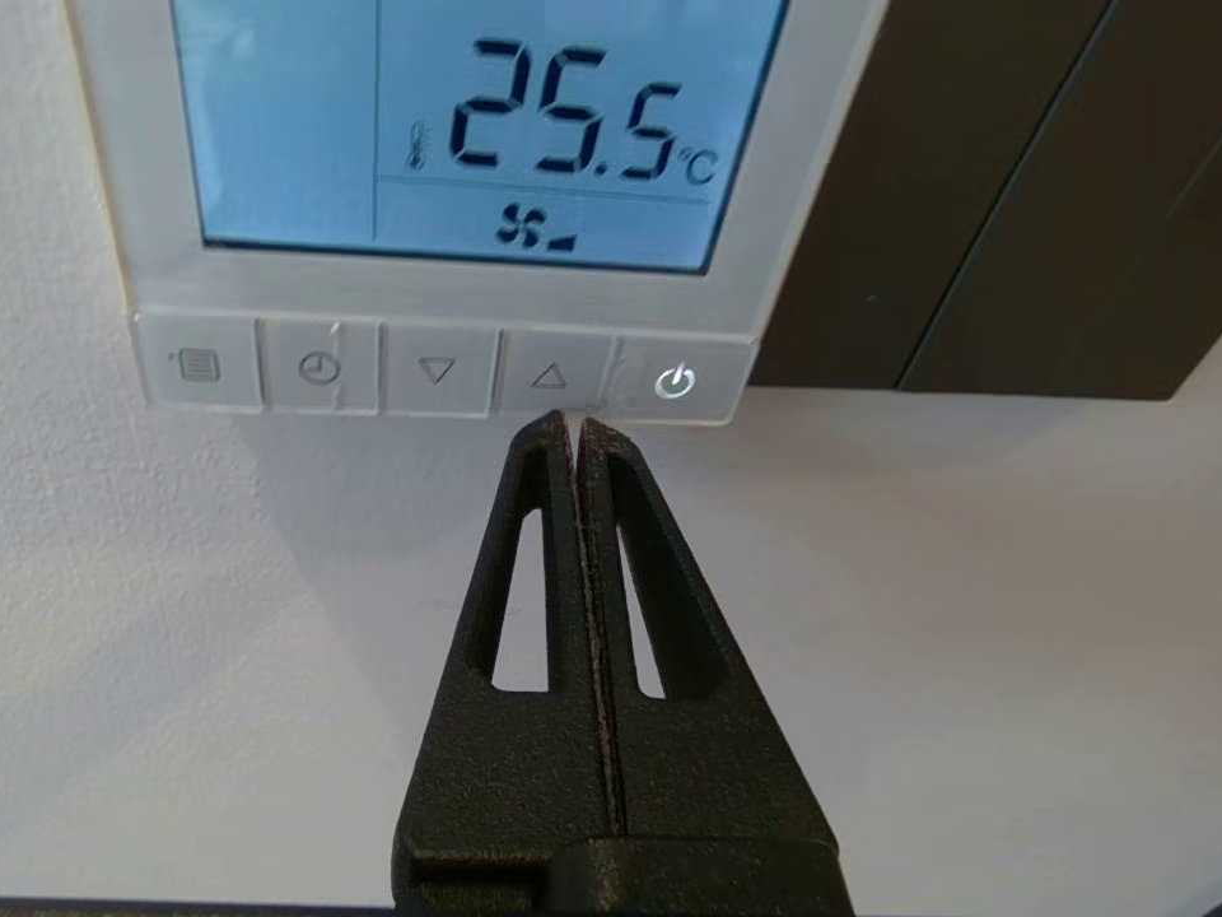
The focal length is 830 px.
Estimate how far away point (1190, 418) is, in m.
0.164
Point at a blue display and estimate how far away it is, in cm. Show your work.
Position in the image: (438, 129)
Opposite edges: (190, 136), (745, 136)
Size in pixels = 745 - 190 = 555 px
Real size ~ 6.3 cm
Distance = focal length * real size / size in pixels = 830 * 6.3 / 555 = 9.4 cm
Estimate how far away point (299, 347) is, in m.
0.110
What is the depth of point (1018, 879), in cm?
32.0
